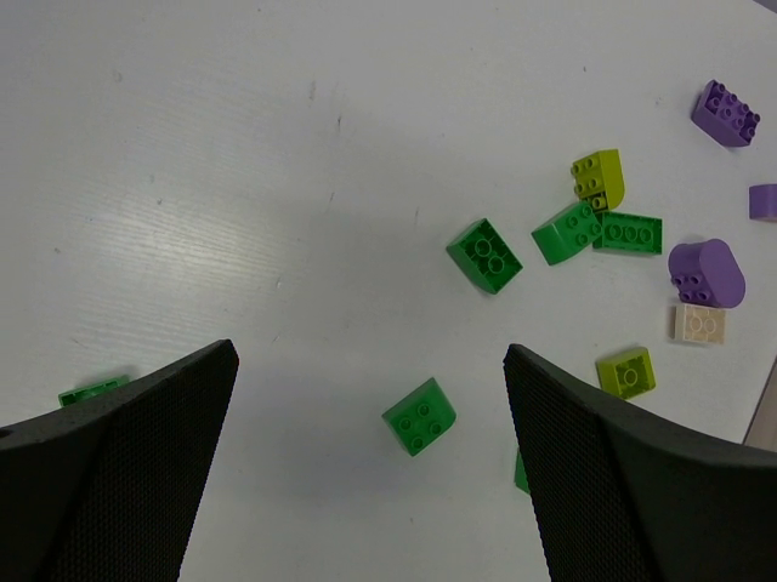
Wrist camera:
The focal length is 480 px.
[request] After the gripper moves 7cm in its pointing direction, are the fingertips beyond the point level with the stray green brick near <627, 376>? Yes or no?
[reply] no
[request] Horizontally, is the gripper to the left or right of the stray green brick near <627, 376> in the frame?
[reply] left
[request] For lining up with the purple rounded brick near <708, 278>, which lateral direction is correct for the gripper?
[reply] right
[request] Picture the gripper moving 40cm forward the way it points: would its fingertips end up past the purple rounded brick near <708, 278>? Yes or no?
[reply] yes
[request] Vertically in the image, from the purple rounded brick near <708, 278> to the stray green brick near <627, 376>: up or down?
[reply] down
